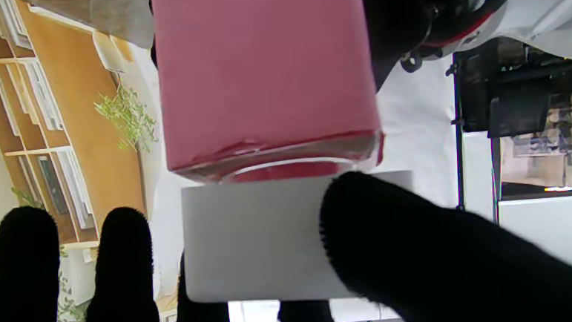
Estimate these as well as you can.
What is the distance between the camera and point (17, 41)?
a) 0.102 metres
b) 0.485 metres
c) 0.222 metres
b) 0.485 metres
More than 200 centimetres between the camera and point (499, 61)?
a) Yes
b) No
a) Yes
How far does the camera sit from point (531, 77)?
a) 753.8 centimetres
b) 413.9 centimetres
b) 413.9 centimetres
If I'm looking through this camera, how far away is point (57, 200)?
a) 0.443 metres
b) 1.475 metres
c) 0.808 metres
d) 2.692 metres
a) 0.443 metres
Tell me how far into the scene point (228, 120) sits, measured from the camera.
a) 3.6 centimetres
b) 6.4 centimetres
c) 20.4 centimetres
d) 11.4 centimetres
d) 11.4 centimetres
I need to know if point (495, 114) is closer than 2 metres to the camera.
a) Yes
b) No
b) No
